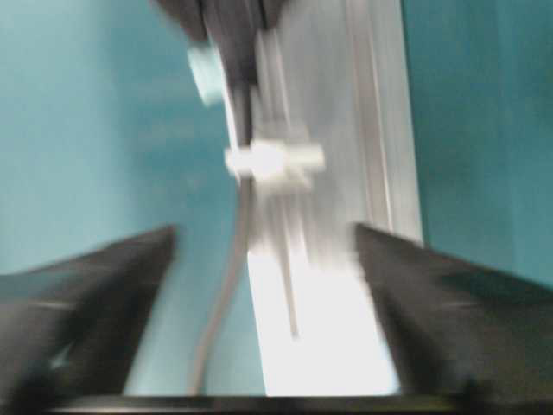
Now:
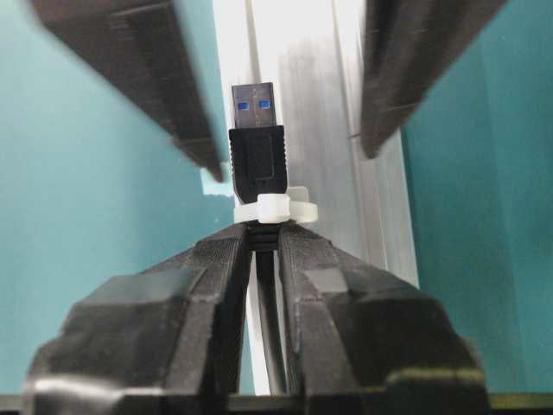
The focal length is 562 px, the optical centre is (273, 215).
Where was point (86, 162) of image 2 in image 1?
out of view
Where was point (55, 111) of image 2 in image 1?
out of view
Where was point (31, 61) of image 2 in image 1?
out of view
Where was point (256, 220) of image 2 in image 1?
moved
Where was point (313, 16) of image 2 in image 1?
out of view
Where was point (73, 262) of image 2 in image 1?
out of view
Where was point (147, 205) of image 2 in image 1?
out of view
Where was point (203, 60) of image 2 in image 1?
out of view
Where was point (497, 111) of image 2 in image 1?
out of view
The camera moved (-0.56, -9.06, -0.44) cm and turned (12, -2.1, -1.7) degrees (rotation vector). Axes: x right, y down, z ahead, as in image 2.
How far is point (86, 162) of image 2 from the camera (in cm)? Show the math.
In image 1: out of view, so can't triangulate
Depth by eye ≈ 22.0 cm
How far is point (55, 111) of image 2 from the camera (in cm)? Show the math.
In image 1: out of view, so can't triangulate
Depth by eye ≈ 22.1 cm
